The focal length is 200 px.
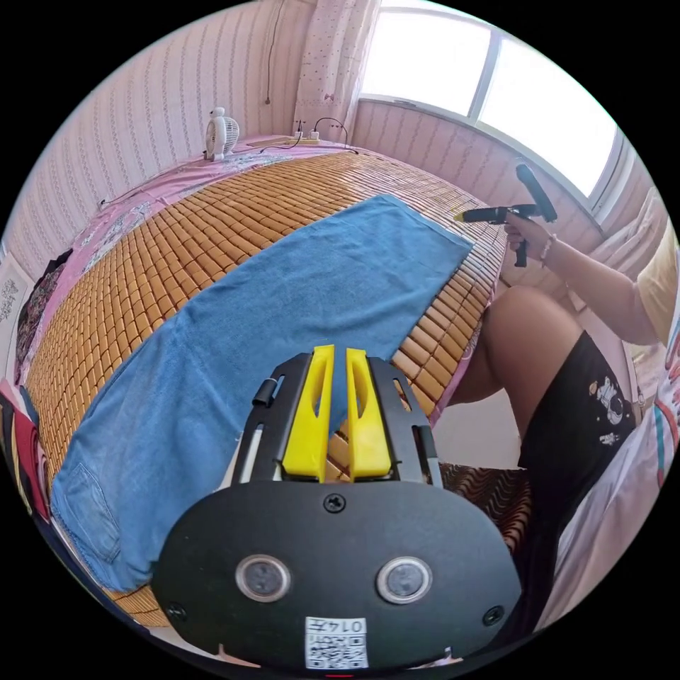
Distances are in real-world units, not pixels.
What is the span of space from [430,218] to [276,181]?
0.525 metres

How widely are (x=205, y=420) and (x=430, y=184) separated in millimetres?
1146

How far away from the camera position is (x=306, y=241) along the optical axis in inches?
13.97

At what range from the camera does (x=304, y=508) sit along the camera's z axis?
4.4 cm

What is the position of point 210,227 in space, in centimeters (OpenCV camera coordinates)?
(-33.2, -30.2, 38.4)

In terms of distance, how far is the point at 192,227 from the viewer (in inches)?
15.03

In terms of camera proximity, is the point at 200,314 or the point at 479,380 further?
the point at 479,380

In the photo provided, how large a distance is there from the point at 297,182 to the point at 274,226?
31.5 centimetres

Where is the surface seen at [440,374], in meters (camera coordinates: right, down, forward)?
(0.144, 0.040, 0.270)

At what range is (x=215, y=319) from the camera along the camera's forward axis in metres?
0.252

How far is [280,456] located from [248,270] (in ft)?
1.062

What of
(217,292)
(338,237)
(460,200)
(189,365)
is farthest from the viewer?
(460,200)

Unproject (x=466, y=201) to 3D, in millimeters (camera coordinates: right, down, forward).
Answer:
(578, -676, 673)

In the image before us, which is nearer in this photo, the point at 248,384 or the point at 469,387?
the point at 248,384

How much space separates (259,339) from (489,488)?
1.758ft

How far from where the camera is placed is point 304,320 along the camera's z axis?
26.6 cm

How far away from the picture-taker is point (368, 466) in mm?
62

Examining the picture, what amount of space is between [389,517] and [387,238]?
461mm

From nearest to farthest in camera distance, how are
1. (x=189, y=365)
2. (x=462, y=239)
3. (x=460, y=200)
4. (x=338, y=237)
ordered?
1. (x=189, y=365)
2. (x=338, y=237)
3. (x=462, y=239)
4. (x=460, y=200)

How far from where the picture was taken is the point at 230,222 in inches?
15.60

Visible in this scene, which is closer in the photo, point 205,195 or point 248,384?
point 248,384

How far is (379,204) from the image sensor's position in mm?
478

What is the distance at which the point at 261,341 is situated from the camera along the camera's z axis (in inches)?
9.62
